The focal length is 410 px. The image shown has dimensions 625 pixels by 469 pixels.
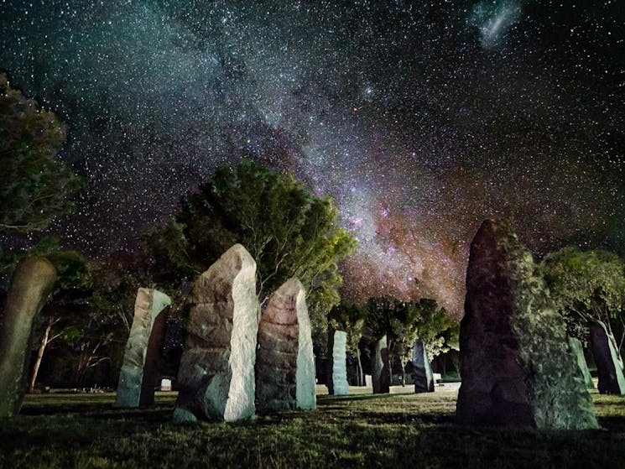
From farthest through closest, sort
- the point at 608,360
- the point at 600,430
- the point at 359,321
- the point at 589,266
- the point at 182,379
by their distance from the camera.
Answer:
the point at 359,321, the point at 589,266, the point at 608,360, the point at 182,379, the point at 600,430

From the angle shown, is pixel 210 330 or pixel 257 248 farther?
pixel 257 248

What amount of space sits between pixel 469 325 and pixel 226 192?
53.6 ft

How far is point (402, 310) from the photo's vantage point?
38.2 metres

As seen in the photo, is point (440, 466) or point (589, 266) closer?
point (440, 466)

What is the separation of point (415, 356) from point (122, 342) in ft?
88.5

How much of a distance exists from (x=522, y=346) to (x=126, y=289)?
79.5 feet

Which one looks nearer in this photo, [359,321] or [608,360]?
[608,360]

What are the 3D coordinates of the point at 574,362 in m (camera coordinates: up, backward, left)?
(-1.91, -6.11, -3.90)

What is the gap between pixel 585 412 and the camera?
584 centimetres

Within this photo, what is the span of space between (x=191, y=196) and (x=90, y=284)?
9898 millimetres

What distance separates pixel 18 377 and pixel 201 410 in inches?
165

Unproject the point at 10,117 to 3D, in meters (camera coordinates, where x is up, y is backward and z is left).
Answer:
(4.01, -14.09, 10.38)

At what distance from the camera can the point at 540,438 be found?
4.83 metres

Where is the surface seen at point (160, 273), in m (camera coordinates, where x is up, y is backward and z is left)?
(-2.29, -23.80, 8.81)

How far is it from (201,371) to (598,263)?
25899 millimetres

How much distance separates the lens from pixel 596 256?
2512cm

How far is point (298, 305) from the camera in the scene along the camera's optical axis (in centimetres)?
1042

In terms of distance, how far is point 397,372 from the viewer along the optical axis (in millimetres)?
47312

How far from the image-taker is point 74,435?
209 inches

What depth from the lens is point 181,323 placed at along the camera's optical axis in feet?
82.6

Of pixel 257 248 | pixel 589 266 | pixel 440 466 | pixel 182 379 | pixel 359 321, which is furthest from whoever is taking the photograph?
pixel 359 321

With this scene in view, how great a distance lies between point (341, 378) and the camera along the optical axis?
2023 centimetres
